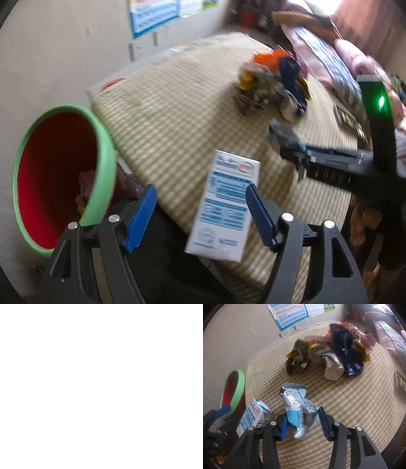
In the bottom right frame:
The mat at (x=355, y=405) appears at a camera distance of 4.8 inches.
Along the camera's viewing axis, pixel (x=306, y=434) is 4.9 inches out.
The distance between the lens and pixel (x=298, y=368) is 6.1 inches.
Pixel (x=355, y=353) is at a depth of 5.4 inches.
